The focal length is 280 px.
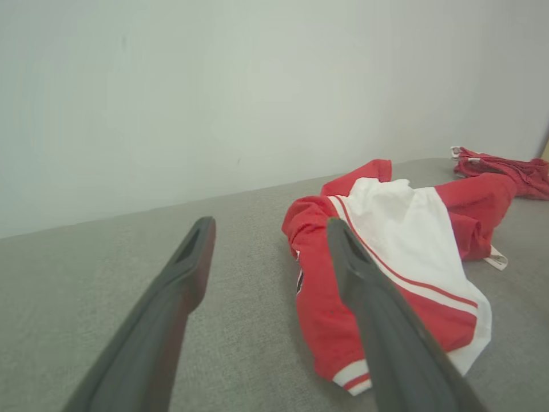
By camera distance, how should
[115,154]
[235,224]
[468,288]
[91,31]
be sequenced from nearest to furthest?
[468,288]
[235,224]
[91,31]
[115,154]

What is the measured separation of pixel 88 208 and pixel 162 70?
319mm

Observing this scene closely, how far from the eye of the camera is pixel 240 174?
0.67 m

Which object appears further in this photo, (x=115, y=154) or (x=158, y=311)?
(x=115, y=154)

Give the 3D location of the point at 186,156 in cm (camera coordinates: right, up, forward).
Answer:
(-19.2, 10.8, 60.1)

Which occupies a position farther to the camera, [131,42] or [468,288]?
[131,42]

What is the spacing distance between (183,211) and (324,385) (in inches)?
12.27

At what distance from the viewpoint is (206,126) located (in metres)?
0.59

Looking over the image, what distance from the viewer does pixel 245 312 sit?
0.24 metres

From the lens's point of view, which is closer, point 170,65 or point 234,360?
point 234,360

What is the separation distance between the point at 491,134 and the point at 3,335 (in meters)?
1.27

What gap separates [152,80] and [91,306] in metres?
0.44

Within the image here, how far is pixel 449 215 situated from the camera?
0.28 meters

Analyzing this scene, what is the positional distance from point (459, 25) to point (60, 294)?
1013mm

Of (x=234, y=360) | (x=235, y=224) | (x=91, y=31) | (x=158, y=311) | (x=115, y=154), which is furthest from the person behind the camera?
(x=115, y=154)

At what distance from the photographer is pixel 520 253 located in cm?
32.3

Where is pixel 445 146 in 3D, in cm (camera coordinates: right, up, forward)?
(53.8, 18.8, 89.3)

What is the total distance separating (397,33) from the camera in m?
0.68

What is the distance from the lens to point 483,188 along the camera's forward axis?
30.1 cm

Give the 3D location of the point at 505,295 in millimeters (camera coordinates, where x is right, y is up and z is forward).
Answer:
(226, -88, 270)

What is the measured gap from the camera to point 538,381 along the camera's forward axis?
7.97 inches

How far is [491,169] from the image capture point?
1.551 ft

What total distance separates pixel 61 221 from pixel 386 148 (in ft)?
2.72
